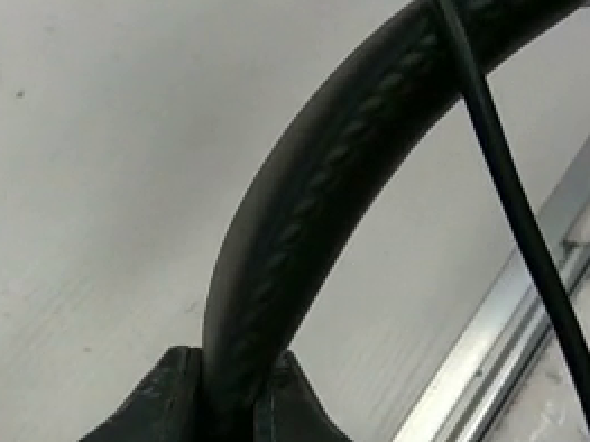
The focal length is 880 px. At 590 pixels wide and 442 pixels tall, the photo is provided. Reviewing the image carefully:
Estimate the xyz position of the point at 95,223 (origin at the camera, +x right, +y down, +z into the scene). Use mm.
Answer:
(-99, 1, 433)

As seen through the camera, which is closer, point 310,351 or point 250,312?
point 250,312

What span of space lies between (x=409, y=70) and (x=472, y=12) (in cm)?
1.3

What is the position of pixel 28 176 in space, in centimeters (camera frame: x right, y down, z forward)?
(-13.3, -2.2, 43.4)

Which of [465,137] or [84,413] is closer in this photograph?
[84,413]

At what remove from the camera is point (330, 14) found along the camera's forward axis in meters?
0.502

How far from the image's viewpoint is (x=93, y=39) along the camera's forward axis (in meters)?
0.468

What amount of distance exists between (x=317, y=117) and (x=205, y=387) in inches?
1.63

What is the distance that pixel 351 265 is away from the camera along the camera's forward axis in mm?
453

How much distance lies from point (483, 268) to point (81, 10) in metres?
0.255

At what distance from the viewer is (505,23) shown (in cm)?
13.0

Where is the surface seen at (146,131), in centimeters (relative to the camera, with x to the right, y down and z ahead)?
(-7.7, -4.6, 45.5)

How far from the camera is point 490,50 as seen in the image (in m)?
0.130

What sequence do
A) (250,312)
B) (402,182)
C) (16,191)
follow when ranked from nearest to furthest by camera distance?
(250,312)
(16,191)
(402,182)

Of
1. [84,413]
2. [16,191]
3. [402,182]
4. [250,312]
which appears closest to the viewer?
[250,312]

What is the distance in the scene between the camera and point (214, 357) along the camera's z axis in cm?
12.2

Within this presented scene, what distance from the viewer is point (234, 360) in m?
0.120

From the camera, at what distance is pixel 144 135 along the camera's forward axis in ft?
1.491

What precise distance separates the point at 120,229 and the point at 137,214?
1.2 cm

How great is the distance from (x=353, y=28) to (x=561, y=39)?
5.04 inches

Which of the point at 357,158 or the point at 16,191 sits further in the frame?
the point at 16,191

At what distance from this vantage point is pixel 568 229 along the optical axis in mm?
488

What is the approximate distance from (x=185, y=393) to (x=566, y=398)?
368 millimetres
